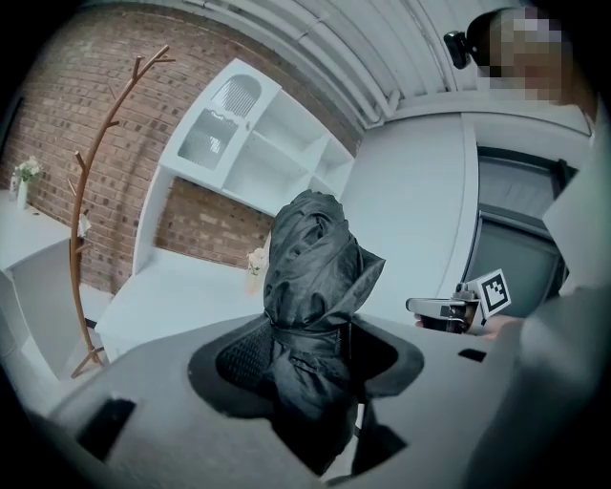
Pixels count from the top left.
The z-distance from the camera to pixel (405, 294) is 0.819 m.
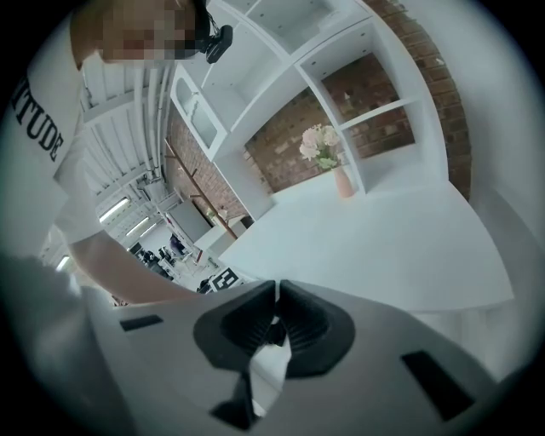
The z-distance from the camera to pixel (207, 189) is 1.784 m.
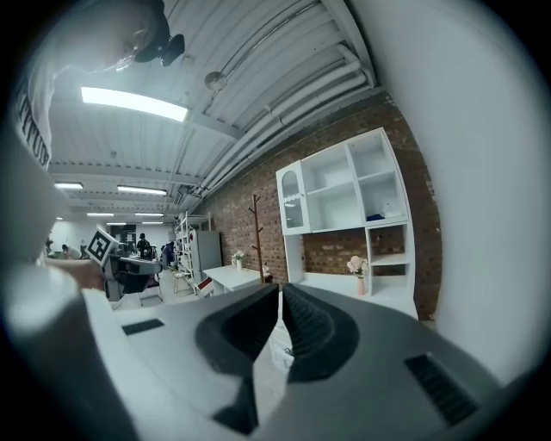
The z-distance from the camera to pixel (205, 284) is 1.898 m.
